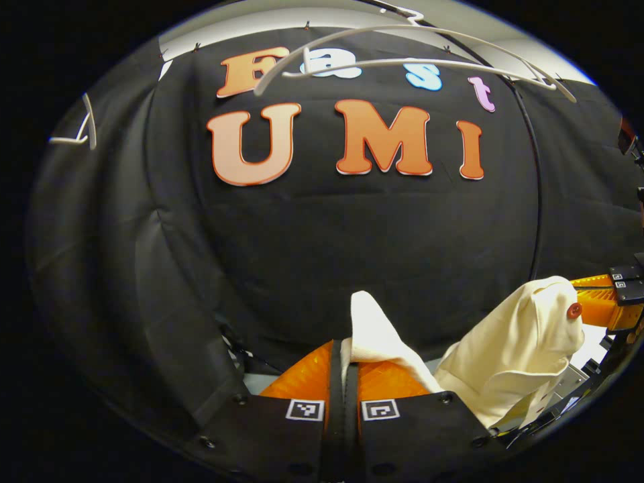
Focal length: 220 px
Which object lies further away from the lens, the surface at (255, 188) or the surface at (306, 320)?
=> the surface at (306, 320)
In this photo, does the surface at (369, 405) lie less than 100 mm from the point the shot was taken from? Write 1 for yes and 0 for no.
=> 1
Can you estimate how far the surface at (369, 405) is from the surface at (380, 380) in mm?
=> My estimate is 29 mm.
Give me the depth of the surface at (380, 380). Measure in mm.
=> About 86 mm from the camera.
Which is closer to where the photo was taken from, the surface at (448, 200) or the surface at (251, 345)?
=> The surface at (448, 200).
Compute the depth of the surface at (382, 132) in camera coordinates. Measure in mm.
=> Maybe 618 mm.
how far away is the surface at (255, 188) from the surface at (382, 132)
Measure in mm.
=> That's roughly 474 mm.
